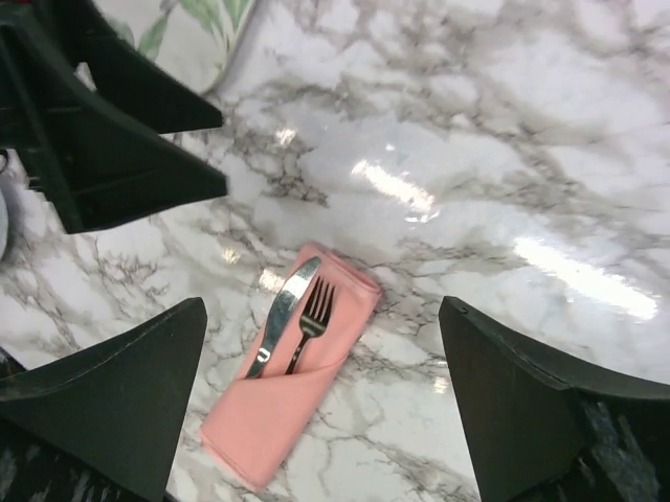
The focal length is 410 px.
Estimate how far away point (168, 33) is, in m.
0.434
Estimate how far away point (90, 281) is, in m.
0.493
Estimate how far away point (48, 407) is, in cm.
6.9
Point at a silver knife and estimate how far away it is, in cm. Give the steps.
Location: (296, 284)
Edge pixels: (246, 377), (310, 258)
Span in pixels = sqrt((310 - 246)^2 + (377 - 258)^2) = 135 px
True span ≈ 13.6 cm
Depth = focal length * true span / span in pixels = 410 * 13.6 / 135 = 41.3 cm
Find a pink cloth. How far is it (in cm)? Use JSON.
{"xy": [249, 431], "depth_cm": 40.1}
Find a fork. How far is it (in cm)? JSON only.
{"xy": [315, 318], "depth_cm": 37.9}
